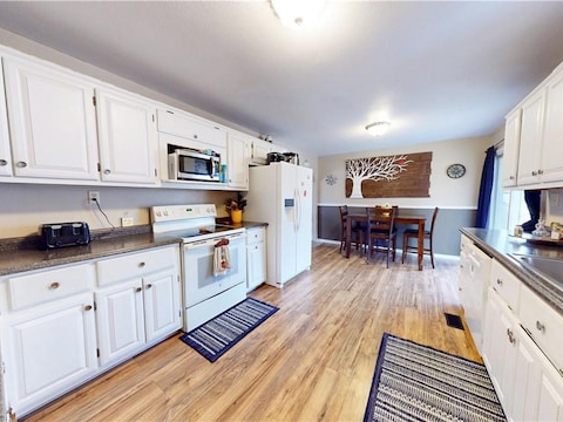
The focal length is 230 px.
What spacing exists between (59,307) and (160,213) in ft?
3.48

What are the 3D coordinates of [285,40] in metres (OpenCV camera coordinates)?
(0.03, -1.12, 1.50)

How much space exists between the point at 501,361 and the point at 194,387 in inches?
71.2

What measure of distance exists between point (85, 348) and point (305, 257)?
2.53m

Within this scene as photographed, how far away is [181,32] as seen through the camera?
1466 millimetres

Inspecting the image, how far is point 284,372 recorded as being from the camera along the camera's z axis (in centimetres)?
159

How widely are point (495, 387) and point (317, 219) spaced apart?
4267mm

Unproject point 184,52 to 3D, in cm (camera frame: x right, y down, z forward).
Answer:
(-69, -114, 166)

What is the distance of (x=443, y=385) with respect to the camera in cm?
144

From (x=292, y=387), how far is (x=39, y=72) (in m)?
2.51

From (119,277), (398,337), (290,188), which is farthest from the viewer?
(290,188)

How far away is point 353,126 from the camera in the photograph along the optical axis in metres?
3.19

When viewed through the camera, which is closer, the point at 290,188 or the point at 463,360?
the point at 463,360

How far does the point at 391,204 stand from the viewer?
452 centimetres

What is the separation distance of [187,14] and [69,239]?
64.4 inches

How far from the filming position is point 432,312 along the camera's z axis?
231 centimetres

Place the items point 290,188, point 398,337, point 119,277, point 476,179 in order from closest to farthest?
point 119,277
point 398,337
point 290,188
point 476,179

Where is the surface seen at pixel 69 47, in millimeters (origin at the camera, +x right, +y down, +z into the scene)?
(-1487, -1153, 1659)

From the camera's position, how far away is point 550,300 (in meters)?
0.83

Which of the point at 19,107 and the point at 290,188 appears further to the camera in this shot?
the point at 290,188

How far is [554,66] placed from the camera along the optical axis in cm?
169

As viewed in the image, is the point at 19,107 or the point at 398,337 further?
the point at 398,337

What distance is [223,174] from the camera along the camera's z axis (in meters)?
2.61
